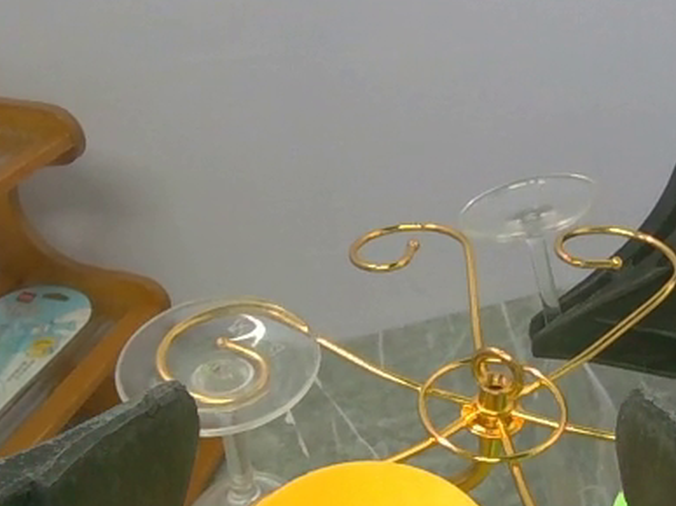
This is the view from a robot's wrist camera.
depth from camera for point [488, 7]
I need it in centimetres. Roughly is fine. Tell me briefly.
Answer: About 67 centimeters from the camera.
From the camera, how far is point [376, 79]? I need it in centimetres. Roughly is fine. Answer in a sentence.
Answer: That's 68 centimeters.
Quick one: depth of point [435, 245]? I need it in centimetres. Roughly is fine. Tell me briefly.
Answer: Approximately 79 centimeters.
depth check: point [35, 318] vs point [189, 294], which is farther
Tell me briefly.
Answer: Farther: point [189, 294]
